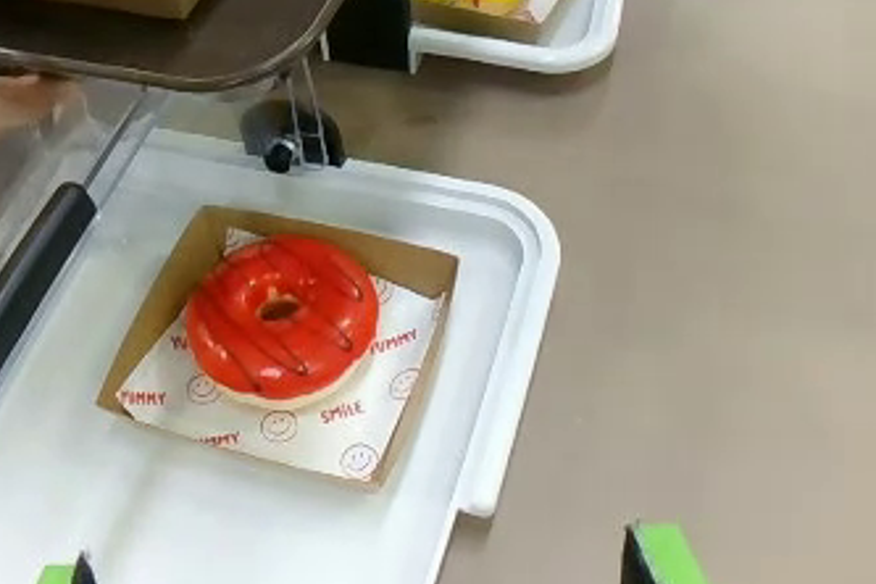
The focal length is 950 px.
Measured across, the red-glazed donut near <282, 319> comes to 4 inches.
